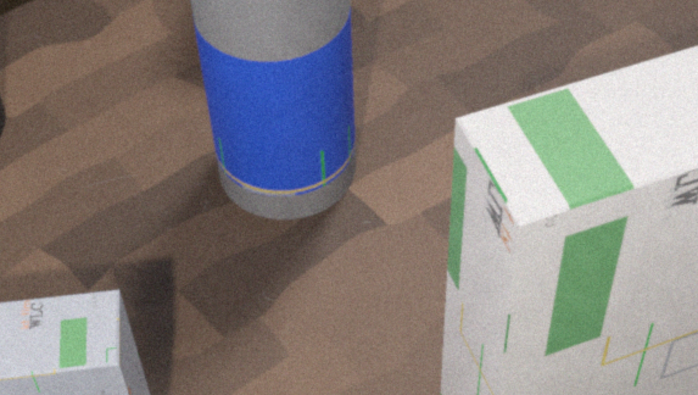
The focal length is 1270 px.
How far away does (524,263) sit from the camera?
0.31 metres

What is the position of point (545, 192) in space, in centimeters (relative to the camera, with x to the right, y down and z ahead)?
(4.7, -0.1, 30.2)

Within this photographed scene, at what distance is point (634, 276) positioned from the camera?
335 mm

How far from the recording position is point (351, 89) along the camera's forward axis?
0.49 metres

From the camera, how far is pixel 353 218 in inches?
20.42

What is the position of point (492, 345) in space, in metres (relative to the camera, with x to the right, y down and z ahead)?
(0.040, 0.041, 0.347)

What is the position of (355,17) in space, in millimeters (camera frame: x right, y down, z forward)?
(3, -84, 595)

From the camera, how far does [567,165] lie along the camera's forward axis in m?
0.31

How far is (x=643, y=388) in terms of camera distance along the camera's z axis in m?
0.39

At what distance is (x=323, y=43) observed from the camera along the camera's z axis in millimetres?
453

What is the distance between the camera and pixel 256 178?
502 mm

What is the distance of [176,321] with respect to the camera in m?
0.49
